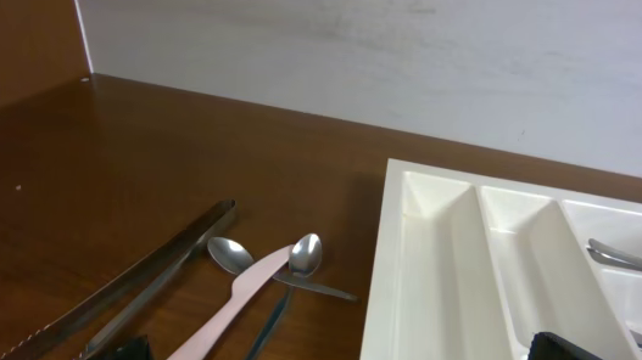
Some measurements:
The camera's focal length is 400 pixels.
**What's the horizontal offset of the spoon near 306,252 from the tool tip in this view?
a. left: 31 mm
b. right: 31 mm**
a.

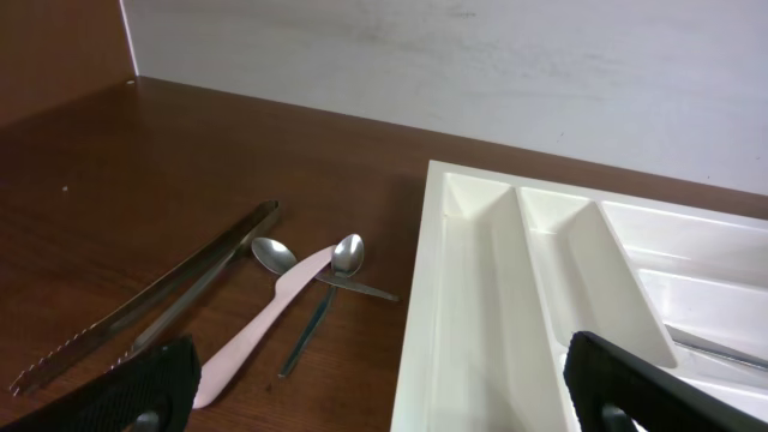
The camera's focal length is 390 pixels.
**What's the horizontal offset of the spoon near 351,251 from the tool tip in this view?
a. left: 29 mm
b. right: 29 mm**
a.

